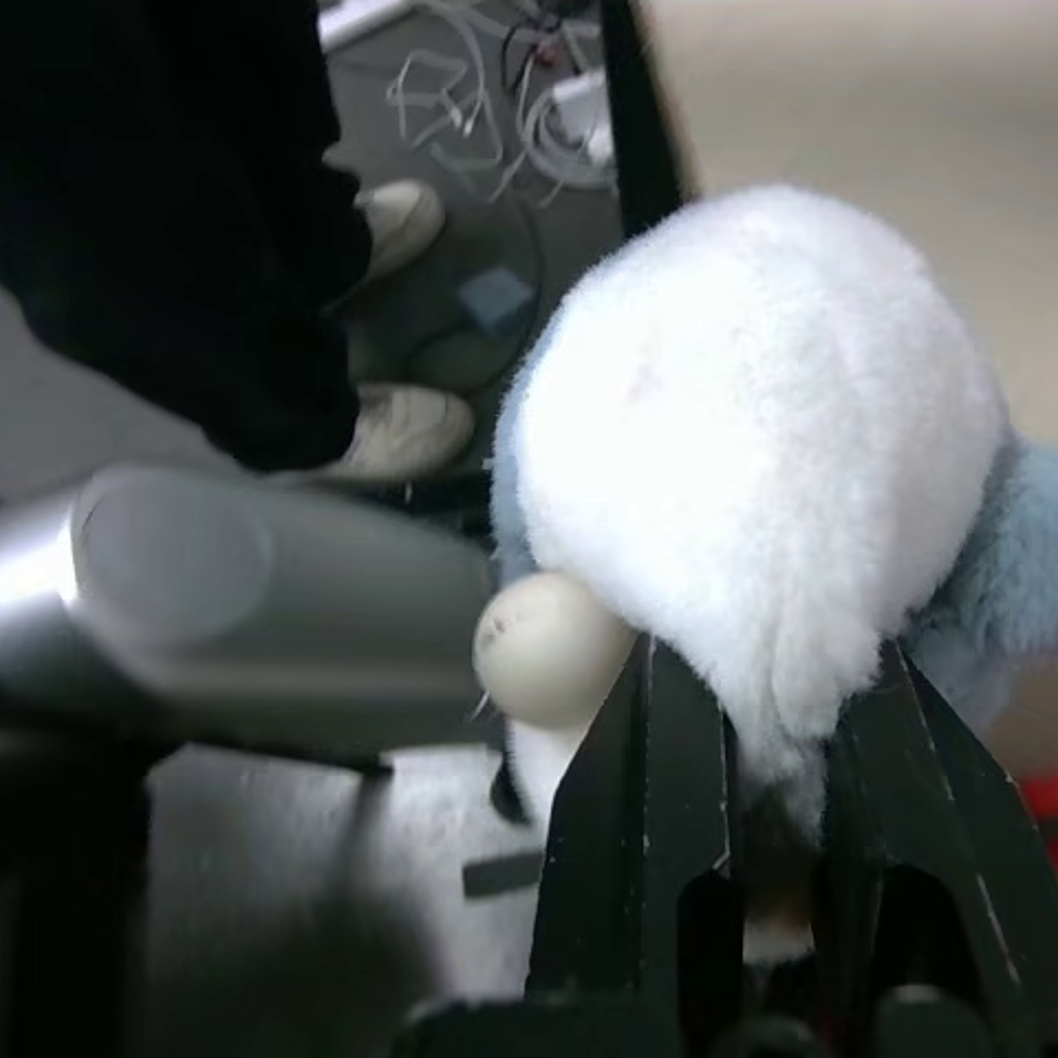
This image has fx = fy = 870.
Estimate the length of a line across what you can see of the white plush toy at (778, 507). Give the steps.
Real size ≈ 6.0 cm
Opposite edges: (490, 692), (993, 370)
Size in pixels = sqrt((993 - 490)^2 + (692 - 370)^2) = 597 px
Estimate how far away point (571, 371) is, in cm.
8.4
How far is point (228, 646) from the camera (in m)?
0.28
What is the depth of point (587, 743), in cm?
7.3
